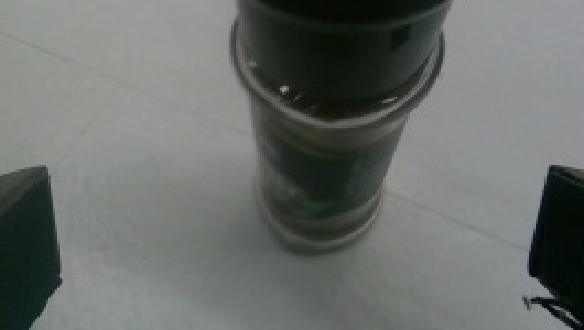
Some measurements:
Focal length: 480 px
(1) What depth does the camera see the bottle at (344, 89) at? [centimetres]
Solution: About 8.3 centimetres
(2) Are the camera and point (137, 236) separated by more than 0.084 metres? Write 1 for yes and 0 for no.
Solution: 1
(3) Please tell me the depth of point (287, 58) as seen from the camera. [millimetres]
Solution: About 79 millimetres
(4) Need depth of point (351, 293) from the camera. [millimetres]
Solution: About 151 millimetres
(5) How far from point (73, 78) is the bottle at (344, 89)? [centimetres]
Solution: About 14.8 centimetres
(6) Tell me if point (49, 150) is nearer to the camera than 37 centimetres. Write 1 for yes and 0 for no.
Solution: 1
